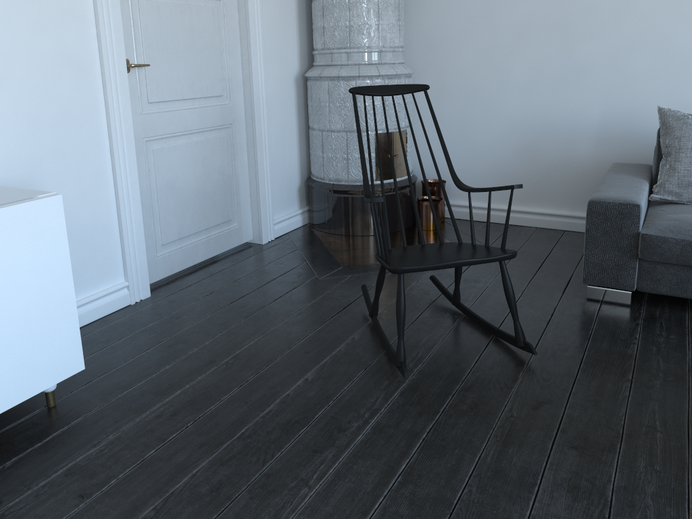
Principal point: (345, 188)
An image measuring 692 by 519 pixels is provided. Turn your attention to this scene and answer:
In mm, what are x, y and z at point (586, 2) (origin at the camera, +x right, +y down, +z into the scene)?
(1433, -1111, 3550)

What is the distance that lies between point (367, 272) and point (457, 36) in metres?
1.76

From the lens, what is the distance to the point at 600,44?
3.56 metres

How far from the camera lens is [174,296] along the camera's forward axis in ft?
9.70

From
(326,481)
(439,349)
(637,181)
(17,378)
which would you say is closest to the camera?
(326,481)

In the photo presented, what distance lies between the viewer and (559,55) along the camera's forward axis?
3.68 m

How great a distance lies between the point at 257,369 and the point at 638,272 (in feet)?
5.58

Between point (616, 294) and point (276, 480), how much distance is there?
1.80 meters

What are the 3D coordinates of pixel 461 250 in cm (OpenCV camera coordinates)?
(47, 25, 240)

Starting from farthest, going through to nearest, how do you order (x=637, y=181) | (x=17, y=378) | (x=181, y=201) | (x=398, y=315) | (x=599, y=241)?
1. (x=181, y=201)
2. (x=637, y=181)
3. (x=599, y=241)
4. (x=398, y=315)
5. (x=17, y=378)

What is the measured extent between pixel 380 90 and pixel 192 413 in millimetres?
1576

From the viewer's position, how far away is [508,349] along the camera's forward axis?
2325mm

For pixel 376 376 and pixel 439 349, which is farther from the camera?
pixel 439 349

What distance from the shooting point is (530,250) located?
11.4 ft

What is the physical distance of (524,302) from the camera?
2762 mm

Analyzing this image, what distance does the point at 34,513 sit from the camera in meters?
1.54

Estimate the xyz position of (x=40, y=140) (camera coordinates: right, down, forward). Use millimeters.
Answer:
(-1242, -196, 2417)

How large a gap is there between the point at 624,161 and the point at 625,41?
714mm

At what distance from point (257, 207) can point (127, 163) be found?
1.08 meters

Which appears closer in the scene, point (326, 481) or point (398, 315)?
point (326, 481)

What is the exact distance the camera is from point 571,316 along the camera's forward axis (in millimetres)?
2593

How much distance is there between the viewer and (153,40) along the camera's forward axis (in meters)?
2.95
